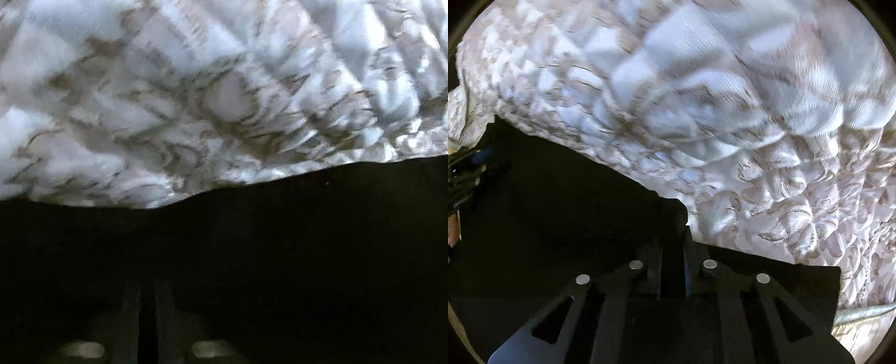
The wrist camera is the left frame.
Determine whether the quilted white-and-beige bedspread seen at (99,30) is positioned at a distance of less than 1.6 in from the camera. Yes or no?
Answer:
No.
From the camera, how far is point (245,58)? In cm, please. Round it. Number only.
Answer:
13
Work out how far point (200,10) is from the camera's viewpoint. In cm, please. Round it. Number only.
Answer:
11
